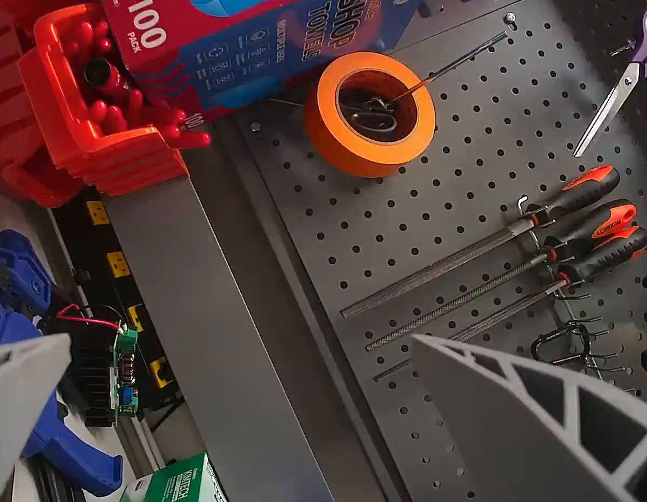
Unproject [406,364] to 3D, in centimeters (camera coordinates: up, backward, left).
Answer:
(-10.6, -50.4, -7.9)

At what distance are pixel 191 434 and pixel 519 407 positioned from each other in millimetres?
550

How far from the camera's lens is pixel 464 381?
0.314ft

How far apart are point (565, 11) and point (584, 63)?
6.4cm

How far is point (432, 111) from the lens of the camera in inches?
19.37

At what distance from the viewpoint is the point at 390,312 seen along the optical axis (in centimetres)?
50.7

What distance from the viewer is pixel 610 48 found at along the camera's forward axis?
0.57 meters

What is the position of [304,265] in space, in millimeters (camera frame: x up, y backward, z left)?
(-15, -501, 15)

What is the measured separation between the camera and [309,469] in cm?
45.4

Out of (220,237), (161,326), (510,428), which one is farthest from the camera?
(220,237)

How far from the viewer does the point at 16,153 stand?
36.3 cm

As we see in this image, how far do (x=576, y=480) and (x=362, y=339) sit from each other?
1.425 ft

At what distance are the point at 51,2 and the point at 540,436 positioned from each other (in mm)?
394

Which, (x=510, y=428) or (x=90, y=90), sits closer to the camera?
(x=510, y=428)

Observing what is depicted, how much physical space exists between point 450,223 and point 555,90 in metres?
0.19

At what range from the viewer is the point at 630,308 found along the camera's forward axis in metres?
0.53

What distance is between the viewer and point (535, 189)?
54.0cm

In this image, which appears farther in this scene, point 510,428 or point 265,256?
point 265,256

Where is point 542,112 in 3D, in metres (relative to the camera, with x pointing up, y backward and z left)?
(0.141, -0.550, -0.231)

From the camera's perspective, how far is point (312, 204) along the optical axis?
0.51 meters

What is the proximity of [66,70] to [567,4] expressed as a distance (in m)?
0.54

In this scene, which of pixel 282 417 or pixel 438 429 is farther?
pixel 438 429

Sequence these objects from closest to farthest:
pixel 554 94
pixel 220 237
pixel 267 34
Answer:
pixel 267 34 → pixel 220 237 → pixel 554 94
